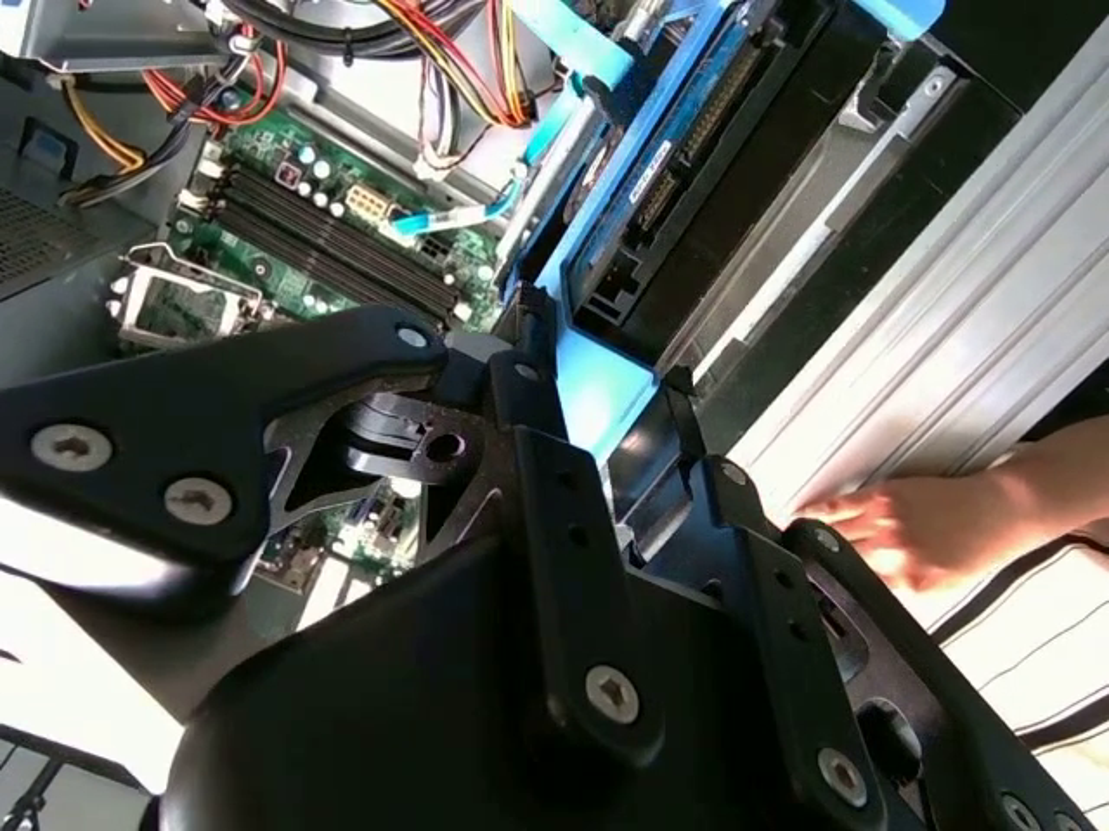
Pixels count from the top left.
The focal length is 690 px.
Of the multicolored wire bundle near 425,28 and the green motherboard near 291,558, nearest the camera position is the multicolored wire bundle.
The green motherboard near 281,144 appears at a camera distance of 13 inches.
